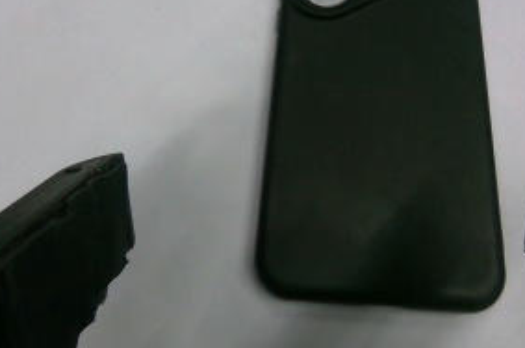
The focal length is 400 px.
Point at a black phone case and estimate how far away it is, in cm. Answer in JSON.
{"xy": [379, 230], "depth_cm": 12.8}
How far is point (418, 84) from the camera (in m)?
0.145
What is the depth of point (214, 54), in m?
0.163
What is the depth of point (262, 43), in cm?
16.4
